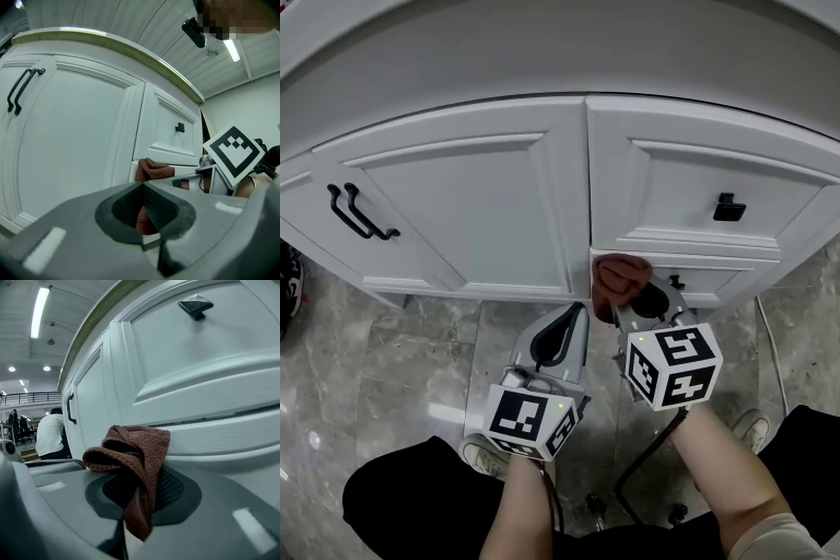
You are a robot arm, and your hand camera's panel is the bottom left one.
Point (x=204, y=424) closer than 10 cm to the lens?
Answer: yep
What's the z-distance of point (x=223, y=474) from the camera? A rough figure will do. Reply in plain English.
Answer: About 6 cm from the camera.
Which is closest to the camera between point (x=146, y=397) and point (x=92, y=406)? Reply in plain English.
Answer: Pretty sure it's point (x=146, y=397).
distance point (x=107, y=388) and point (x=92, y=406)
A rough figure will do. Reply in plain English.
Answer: It's about 9 cm.
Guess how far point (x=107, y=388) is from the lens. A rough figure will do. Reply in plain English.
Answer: 15 cm.
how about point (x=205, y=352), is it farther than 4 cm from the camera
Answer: yep
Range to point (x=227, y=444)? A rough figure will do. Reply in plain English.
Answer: Close to 6 cm.
